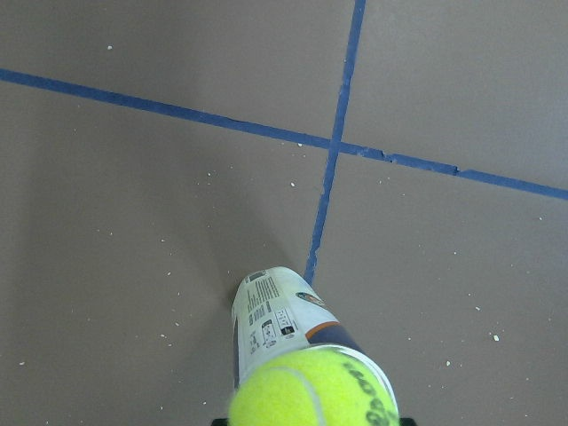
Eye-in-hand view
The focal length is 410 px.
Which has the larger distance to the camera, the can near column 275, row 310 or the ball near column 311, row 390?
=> The can is more distant.
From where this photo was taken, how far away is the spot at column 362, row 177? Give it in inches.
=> Approximately 15.6in.
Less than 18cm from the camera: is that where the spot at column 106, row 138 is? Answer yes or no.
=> no
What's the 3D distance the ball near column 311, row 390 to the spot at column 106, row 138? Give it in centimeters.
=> About 29.4cm, straight-line.
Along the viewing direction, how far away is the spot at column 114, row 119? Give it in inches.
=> Maybe 14.3in.
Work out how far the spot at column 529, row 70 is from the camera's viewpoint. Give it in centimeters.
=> 40.9cm.
